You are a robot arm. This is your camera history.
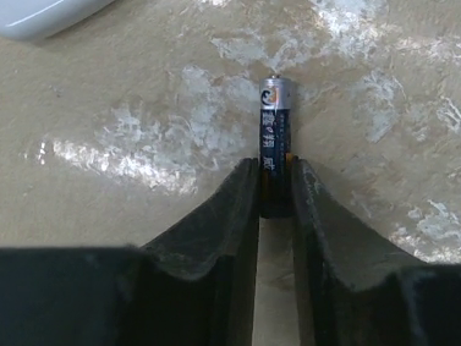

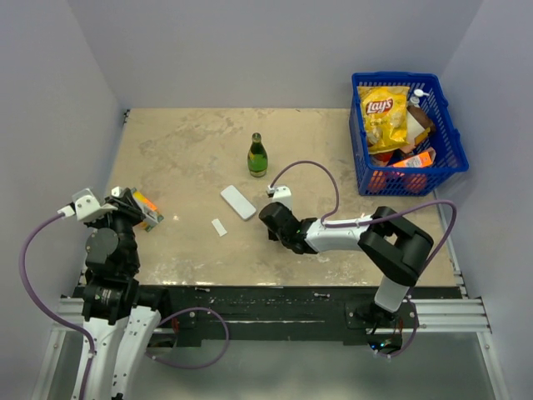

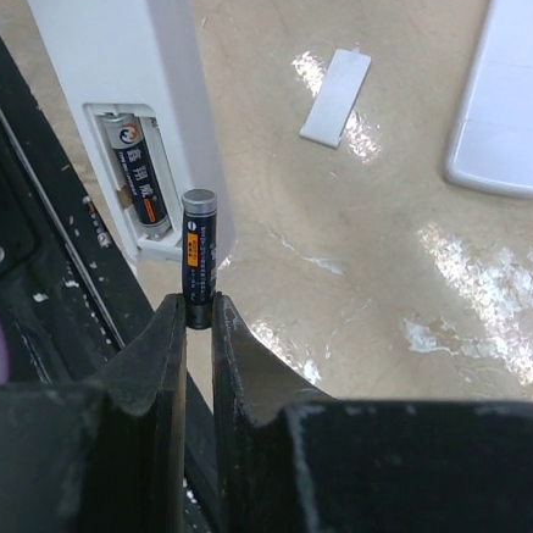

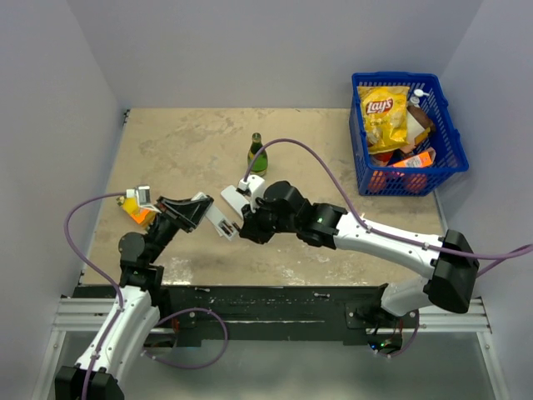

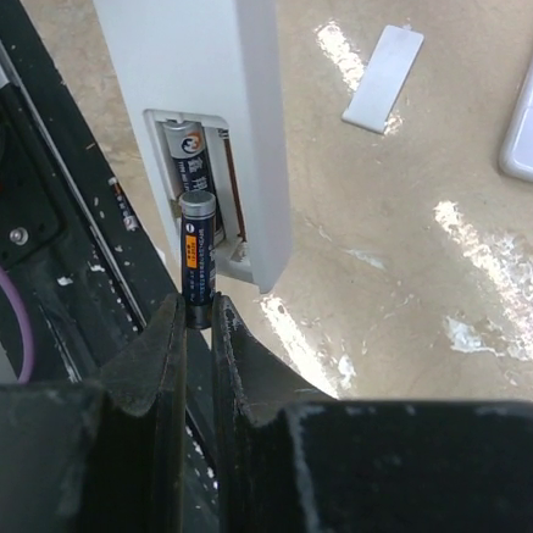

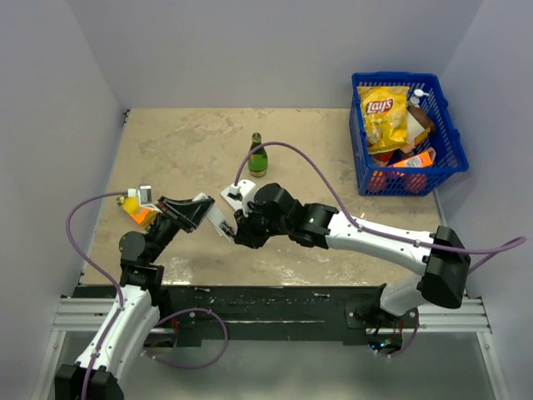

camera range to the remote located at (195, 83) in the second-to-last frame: 105 mm.
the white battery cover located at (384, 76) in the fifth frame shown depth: 287 mm.
